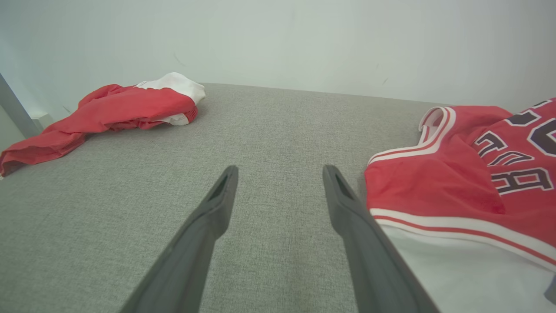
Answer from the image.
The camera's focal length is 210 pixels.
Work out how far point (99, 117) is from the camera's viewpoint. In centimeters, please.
Roughly 26.9 cm
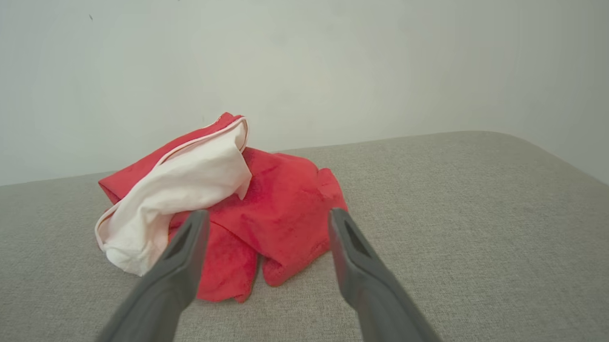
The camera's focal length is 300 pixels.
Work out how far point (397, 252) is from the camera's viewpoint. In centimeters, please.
Roughly 23.7 cm
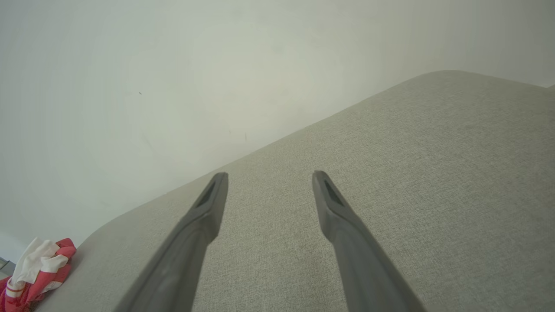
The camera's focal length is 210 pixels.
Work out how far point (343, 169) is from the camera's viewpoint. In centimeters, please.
Roughly 28.4 cm
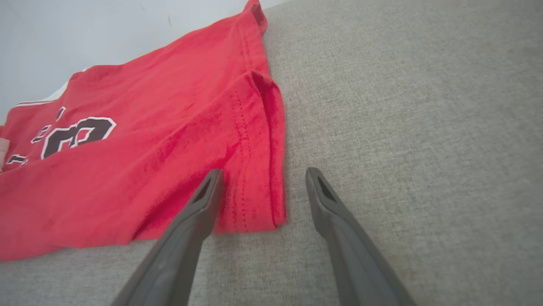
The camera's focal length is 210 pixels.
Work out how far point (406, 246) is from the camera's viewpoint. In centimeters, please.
Roughly 8.1 cm
